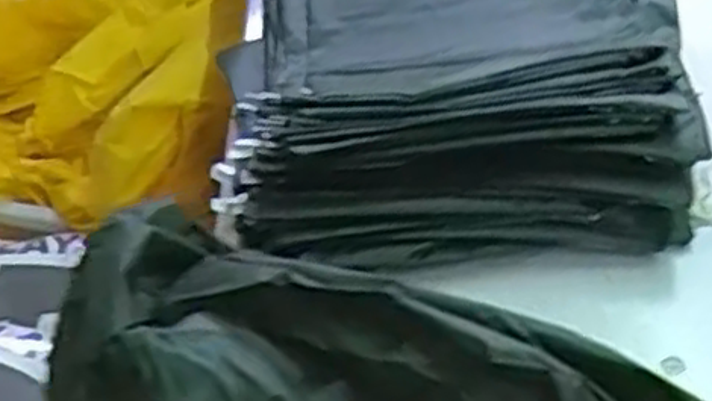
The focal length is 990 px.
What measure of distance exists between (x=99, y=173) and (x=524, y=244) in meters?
0.752

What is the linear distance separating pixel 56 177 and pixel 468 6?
0.730 metres

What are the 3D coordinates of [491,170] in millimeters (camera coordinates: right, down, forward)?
(90, -20, 656)

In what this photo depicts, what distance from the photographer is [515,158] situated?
65.5 centimetres

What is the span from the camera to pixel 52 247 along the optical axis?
1227 millimetres

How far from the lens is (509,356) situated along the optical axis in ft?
1.600

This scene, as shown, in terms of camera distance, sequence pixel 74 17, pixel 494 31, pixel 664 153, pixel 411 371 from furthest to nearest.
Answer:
pixel 74 17, pixel 494 31, pixel 664 153, pixel 411 371

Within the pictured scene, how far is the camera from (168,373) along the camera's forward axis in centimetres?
53.5

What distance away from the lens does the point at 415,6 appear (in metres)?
0.850

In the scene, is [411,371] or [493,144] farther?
[493,144]

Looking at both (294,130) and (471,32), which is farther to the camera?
(471,32)

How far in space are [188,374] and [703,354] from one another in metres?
0.317

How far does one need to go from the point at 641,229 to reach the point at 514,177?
9.1 centimetres

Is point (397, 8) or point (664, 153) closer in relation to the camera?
point (664, 153)

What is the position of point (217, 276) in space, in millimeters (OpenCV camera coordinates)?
(-80, 44, 577)

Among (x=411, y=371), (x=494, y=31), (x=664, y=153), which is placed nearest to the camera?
(x=411, y=371)

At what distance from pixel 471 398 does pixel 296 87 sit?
1.081ft

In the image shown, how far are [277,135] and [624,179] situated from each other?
0.232 metres

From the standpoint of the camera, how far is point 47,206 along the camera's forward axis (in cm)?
130.7

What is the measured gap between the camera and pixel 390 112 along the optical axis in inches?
27.16

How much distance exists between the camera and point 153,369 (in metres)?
0.543

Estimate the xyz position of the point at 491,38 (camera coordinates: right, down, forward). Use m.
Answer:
(0.112, -0.134, 0.812)

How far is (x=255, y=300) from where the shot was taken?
0.565m
